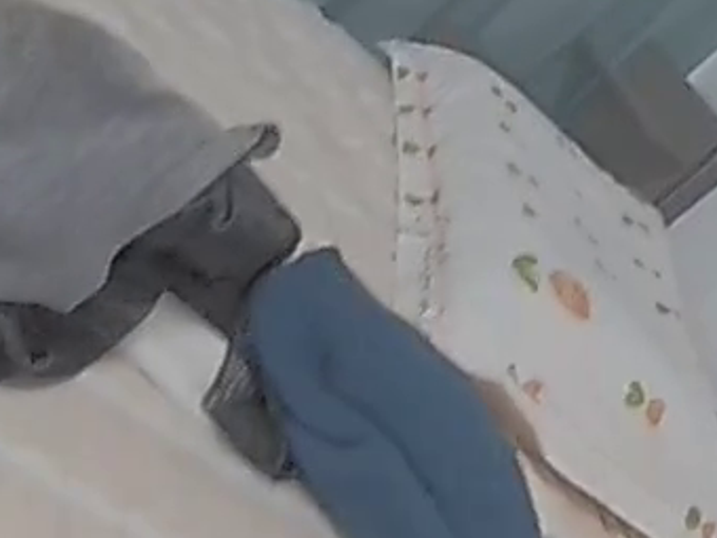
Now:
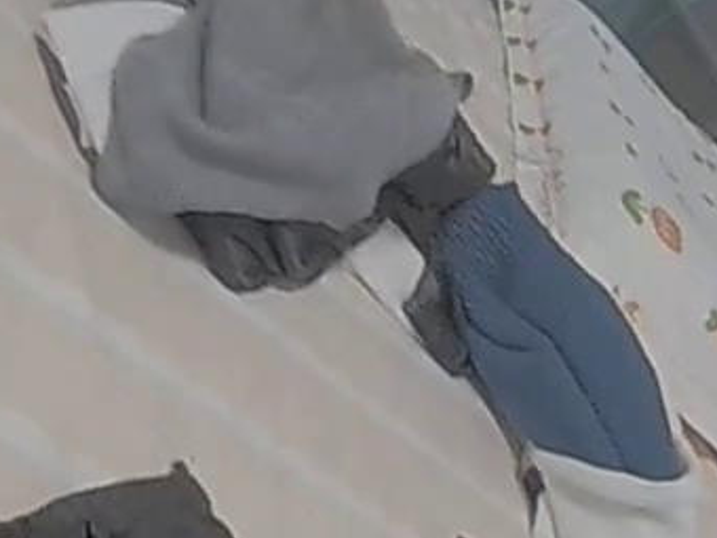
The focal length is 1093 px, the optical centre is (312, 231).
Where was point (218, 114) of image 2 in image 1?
out of view
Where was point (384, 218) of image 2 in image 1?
[155, 295]
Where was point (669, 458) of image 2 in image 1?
out of view
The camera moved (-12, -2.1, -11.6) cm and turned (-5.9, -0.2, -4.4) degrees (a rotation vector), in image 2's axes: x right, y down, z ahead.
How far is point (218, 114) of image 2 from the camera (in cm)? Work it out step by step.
Same point in image 1: out of view, so can't triangulate
Depth ≈ 51.5 cm
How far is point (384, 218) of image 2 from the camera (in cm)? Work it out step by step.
Same point in image 1: (155, 295)
Lens distortion: small
With the camera's turn undone = (155, 295) rotated by (5.9, 0.2, 4.4) degrees = (159, 170)
Parallax in x = 159 - 384 = -225 px
Pixels from centre = 159 - 312 = -153 px
Depth = (focal length * move right - pixels from centre * move ahead) / parallax = (1093 * (-12) - (-153) * (-11.6)) / (-225) = (-13116 - 1774.8) / (-225) = -14890.8 / (-225) = 66.2 cm
